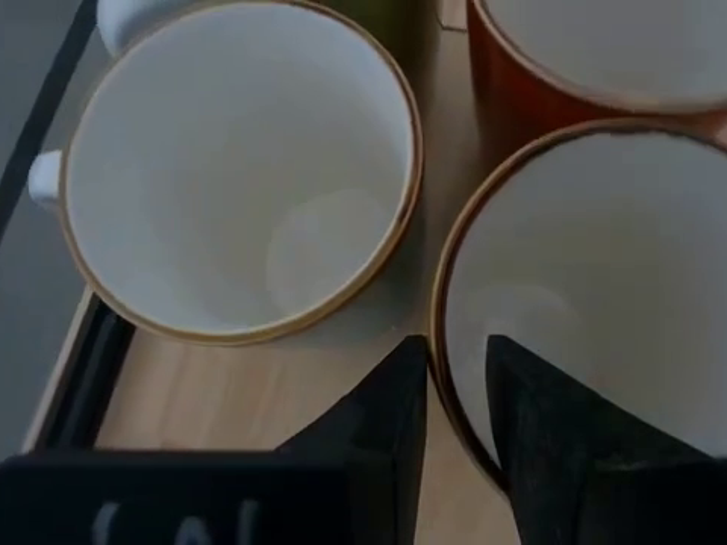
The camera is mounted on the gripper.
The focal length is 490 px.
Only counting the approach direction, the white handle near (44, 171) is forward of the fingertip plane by 2 inches.
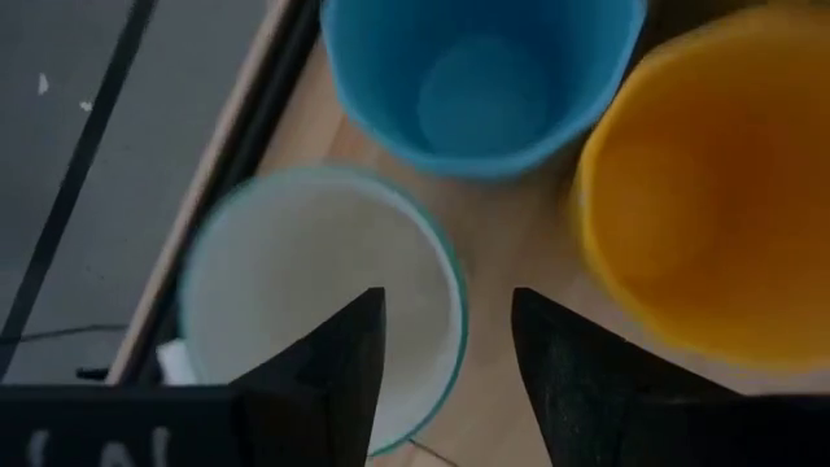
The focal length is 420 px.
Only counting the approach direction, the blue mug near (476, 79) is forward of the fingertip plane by 5 inches.
